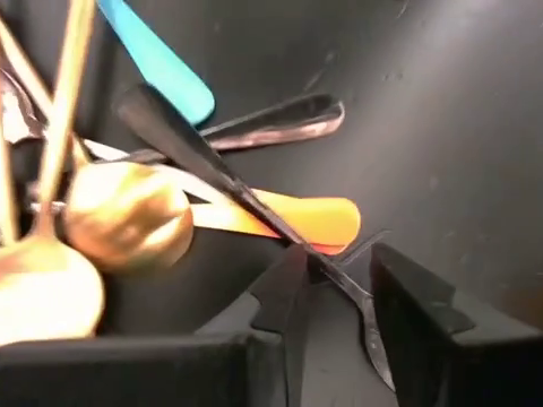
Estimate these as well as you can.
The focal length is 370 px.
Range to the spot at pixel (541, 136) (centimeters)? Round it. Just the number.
17
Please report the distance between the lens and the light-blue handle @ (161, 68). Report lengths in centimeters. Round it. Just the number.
14
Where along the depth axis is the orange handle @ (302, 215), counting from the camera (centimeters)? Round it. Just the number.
14
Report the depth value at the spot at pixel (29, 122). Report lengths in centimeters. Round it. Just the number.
13
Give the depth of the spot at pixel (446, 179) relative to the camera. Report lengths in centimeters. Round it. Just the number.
16
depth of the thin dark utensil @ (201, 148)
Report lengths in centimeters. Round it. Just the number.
13
